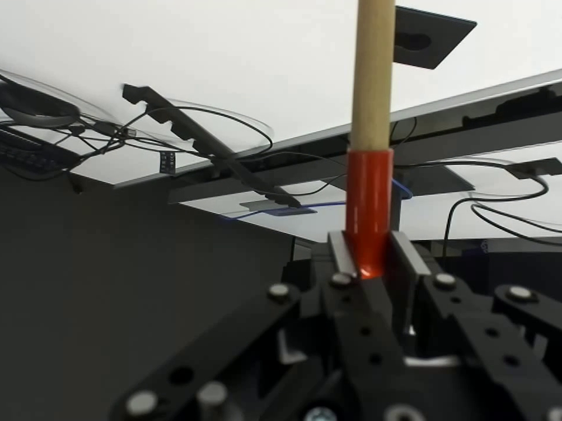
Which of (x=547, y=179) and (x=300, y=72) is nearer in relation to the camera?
(x=300, y=72)

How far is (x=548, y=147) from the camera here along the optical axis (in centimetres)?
58.9

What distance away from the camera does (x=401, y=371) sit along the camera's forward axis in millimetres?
84

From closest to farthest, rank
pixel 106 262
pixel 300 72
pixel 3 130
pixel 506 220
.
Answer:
pixel 300 72 < pixel 3 130 < pixel 506 220 < pixel 106 262

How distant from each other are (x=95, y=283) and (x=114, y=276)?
0.177 feet

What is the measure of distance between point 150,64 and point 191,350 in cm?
49.0

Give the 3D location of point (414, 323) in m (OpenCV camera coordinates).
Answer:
(0.042, 0.035, 0.133)

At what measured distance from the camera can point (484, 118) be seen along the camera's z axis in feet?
2.043

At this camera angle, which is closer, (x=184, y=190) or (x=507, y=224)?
(x=507, y=224)

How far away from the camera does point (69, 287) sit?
42.87 inches

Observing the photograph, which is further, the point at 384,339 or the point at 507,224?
the point at 507,224

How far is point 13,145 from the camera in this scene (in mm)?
839

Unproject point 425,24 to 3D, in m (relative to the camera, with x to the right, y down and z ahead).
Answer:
(0.132, -0.170, 0.390)

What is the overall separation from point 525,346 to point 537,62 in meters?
0.428

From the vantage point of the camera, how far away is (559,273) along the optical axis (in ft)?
2.076

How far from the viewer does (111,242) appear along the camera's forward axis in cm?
117.6

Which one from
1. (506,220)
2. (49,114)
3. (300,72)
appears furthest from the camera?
(506,220)

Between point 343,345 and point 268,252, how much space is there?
1557 mm

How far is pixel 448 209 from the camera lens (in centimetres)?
97.4

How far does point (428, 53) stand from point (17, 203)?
96.3 centimetres

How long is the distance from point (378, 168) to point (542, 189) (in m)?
0.727

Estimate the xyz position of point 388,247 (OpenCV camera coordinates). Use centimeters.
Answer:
(4.0, 1.4, 15.9)

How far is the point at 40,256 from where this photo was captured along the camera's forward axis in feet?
3.414
